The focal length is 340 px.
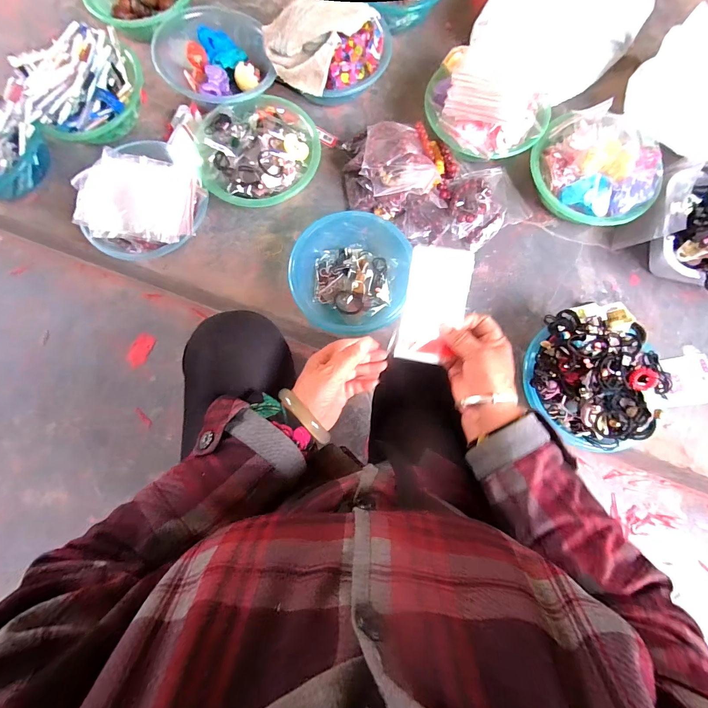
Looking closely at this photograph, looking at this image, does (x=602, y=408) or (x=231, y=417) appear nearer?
(x=231, y=417)

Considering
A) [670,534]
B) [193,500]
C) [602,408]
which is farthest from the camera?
[670,534]

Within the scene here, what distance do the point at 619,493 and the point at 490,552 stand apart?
0.79 meters

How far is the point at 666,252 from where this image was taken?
0.62m

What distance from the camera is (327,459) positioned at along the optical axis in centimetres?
39.5

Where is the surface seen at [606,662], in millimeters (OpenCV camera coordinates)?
(117, 143, 161)

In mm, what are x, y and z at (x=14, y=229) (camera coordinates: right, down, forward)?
(-790, -290, 776)

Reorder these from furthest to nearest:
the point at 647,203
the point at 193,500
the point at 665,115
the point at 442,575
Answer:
the point at 665,115
the point at 647,203
the point at 193,500
the point at 442,575

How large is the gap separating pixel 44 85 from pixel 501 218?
915 mm

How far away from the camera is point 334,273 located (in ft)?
2.14

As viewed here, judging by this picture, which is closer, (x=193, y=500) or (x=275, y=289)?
(x=193, y=500)

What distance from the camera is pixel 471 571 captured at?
0.21m

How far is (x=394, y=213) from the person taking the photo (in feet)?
2.24

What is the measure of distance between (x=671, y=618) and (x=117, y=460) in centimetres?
94.1

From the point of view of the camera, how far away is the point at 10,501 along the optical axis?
0.79 metres

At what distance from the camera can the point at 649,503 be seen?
0.78 metres

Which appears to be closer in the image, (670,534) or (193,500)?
(193,500)

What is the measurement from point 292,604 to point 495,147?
0.75 metres

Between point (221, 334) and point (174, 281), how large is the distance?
40.2 cm

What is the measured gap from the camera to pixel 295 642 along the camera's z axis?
17.2cm

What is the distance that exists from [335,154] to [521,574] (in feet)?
2.51

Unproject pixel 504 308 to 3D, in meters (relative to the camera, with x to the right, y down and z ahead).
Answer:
(0.292, -0.090, 0.671)

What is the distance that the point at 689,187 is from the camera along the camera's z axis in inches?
24.36
